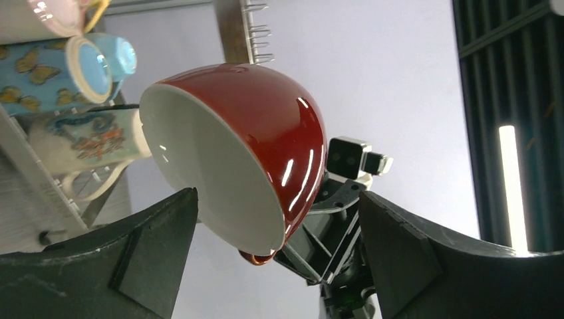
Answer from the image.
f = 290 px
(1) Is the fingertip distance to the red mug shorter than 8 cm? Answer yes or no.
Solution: Yes
